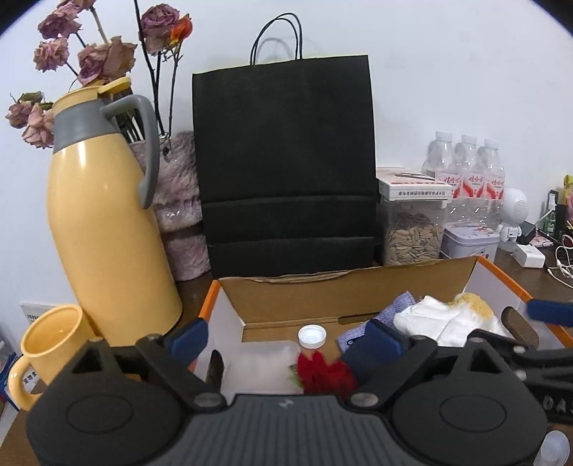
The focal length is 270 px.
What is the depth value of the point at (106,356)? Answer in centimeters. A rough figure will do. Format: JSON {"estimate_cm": 7}
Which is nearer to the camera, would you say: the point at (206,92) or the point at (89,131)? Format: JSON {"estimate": "point at (89,131)"}
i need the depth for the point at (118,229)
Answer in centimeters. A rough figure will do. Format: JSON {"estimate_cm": 24}
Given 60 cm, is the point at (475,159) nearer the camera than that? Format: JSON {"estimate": true}
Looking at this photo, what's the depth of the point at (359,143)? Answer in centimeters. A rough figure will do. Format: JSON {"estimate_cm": 33}
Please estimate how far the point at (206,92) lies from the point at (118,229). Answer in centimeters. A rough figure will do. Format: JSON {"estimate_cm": 23}
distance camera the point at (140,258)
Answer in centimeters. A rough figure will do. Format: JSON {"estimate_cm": 27}
